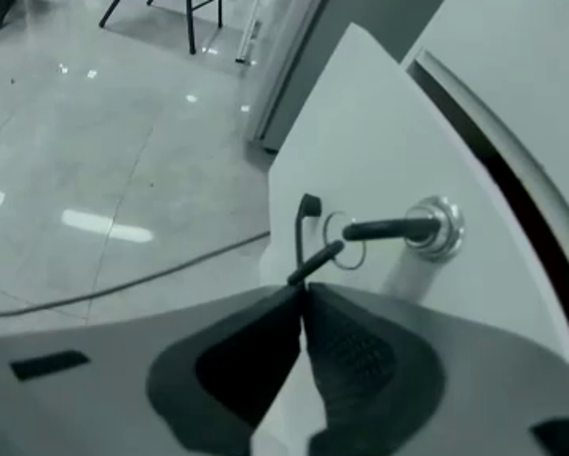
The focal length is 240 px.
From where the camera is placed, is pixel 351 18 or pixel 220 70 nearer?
pixel 351 18

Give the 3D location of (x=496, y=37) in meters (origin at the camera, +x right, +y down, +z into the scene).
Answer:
(0.128, -0.105, 0.081)

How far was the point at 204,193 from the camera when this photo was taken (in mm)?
551

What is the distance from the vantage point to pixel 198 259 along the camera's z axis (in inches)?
19.05

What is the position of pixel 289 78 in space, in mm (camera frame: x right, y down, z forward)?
(6, -325, 461)

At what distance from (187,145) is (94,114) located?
0.28 meters

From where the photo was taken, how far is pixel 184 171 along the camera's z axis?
21.82 inches

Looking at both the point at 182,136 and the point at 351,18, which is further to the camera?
the point at 182,136

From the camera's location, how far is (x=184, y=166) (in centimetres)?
56.0

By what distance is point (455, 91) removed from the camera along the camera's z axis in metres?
0.12

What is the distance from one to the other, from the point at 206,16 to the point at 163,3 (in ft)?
0.90

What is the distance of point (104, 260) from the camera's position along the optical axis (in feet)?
1.34

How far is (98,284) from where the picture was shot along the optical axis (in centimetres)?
38.7

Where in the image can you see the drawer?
[353,136]

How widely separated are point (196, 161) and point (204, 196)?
4.17 inches

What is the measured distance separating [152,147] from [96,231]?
0.813ft

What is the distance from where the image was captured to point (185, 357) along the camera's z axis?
0.06 meters

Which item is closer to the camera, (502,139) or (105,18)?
(502,139)
